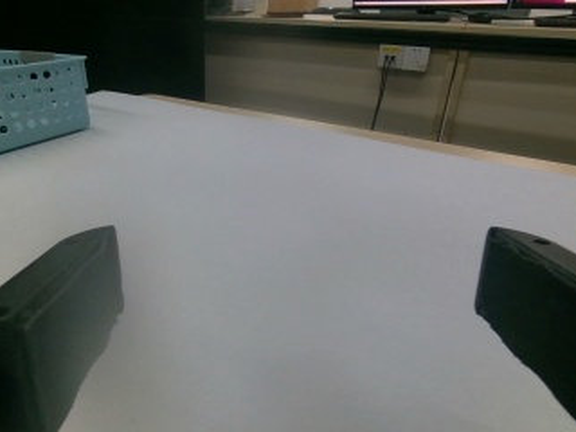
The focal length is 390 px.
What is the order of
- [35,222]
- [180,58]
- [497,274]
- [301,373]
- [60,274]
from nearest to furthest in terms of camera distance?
[60,274]
[497,274]
[301,373]
[35,222]
[180,58]

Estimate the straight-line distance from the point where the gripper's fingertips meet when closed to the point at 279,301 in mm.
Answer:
116

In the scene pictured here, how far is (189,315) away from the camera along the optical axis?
206 millimetres

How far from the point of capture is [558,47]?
1221 millimetres

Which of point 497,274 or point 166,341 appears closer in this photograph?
point 497,274

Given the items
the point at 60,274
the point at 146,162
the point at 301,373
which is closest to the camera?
the point at 60,274

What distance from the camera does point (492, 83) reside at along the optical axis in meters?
1.341

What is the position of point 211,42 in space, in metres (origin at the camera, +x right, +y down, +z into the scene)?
(-0.332, -0.749, 1.663)

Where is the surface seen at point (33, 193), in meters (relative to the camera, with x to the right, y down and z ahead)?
(-0.217, -0.019, 0.319)

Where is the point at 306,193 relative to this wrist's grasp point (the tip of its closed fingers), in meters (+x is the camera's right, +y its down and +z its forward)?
(0.014, -0.026, 0.225)

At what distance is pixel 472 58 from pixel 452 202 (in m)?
1.211

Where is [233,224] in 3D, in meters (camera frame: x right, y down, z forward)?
(-0.041, 0.006, 0.290)

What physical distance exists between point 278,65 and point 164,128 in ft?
4.017

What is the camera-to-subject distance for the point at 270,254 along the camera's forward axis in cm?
25.8

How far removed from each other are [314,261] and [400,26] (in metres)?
1.320

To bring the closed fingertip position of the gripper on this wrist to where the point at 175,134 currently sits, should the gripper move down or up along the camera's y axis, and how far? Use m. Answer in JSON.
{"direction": "up", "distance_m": 0.105}

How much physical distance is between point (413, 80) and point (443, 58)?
0.117 metres

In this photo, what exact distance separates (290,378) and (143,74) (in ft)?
3.841

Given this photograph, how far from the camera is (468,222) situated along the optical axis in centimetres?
30.6

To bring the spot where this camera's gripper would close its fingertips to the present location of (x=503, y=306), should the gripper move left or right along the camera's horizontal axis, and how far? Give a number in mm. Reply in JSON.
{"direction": "right", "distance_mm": 46}

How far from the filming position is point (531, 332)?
0.081 meters

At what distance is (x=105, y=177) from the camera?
351 mm

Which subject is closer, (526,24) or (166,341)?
(166,341)

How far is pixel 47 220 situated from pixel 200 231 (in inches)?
4.65

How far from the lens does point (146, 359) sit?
0.181 m

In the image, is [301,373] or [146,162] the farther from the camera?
[146,162]

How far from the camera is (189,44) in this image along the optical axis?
1.281 meters
